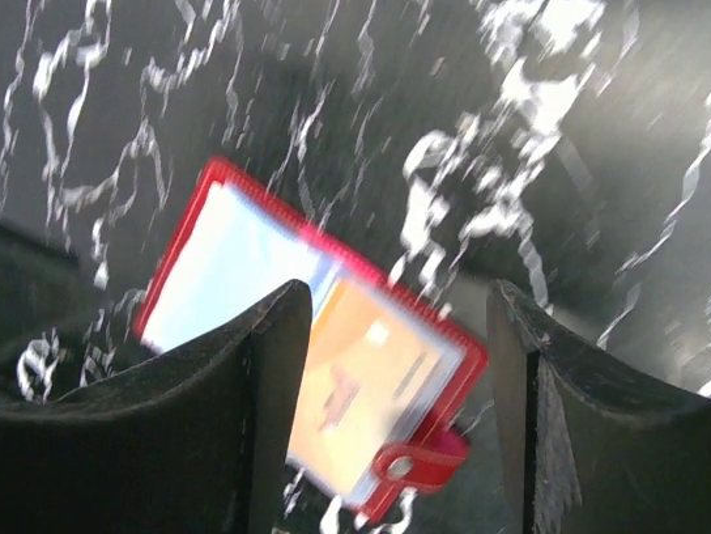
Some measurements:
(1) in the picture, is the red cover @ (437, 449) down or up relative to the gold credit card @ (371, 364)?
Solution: Down.
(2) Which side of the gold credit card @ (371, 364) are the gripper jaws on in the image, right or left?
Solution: Right.
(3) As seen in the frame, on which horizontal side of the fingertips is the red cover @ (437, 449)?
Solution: Right.
